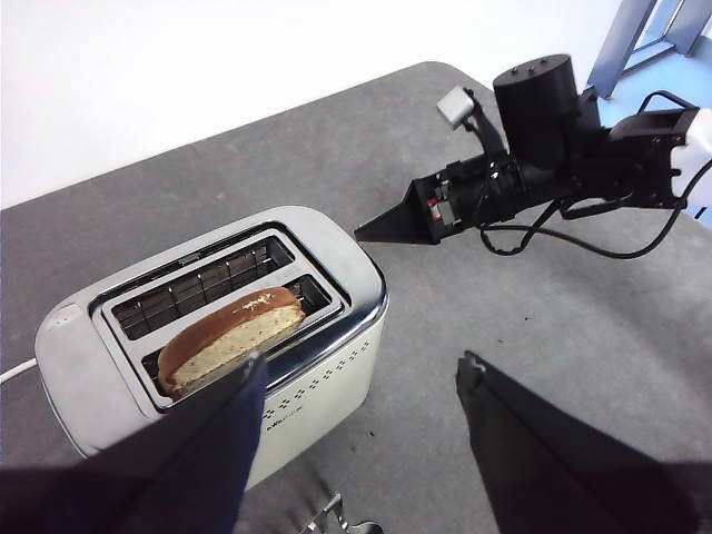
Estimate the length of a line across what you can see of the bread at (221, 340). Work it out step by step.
Physical size ≈ 9.7 cm
Edge pixels: (158, 378), (295, 297)
Size in the image = √((295 - 158)² + (378 - 297)²) = 159 px
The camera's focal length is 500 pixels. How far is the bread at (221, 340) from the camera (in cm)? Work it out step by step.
Distance = focal length · physical size / size in the image = 500 · 9.7 / 159 = 30.5 cm
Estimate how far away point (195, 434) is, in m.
0.09
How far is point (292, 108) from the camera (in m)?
0.89
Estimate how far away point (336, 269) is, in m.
0.42
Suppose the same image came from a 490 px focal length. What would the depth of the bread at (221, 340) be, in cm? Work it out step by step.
Distance = focal length · physical size / size in the image = 490 · 9.7 / 159 = 29.9 cm
